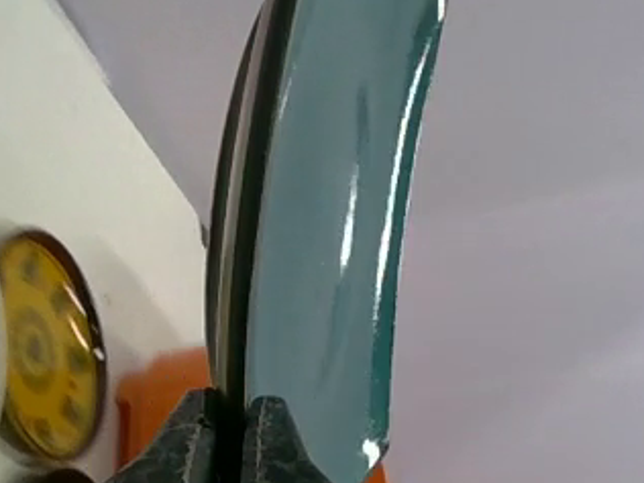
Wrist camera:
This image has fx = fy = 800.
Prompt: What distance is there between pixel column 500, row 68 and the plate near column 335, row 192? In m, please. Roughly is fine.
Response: 0.76

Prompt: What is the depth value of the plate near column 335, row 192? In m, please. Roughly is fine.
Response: 0.15

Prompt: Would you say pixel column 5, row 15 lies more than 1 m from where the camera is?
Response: no

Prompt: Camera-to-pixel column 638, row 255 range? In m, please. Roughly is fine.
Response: 1.05

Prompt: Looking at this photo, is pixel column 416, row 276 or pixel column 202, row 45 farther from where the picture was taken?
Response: pixel column 416, row 276

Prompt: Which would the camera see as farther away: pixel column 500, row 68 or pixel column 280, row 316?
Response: pixel column 500, row 68

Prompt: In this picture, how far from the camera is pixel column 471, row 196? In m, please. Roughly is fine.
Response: 1.09

